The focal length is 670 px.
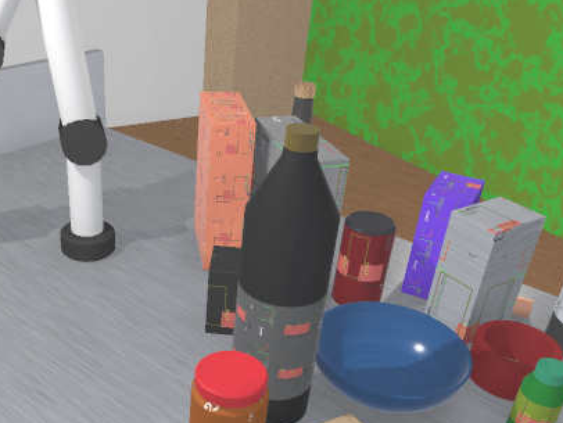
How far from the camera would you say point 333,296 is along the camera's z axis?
36.32 inches

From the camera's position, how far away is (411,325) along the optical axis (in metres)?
0.83

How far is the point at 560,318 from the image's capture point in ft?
2.85

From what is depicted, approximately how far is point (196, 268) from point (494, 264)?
40.0 centimetres

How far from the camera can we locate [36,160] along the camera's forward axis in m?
1.27

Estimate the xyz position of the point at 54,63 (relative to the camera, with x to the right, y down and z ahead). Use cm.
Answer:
(-28.7, -18.7, 83.8)

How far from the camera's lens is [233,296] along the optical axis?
0.80 metres

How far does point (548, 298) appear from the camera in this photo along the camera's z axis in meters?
0.99

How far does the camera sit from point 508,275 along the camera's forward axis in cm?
85.2

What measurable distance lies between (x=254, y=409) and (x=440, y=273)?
0.39m

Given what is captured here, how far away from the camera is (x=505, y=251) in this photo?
2.697ft

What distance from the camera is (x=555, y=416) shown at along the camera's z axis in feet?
2.31

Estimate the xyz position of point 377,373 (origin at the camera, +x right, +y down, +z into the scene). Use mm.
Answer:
(112, 191, 787)

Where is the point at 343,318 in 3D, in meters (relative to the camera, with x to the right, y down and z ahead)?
(0.074, 0.131, 0.820)
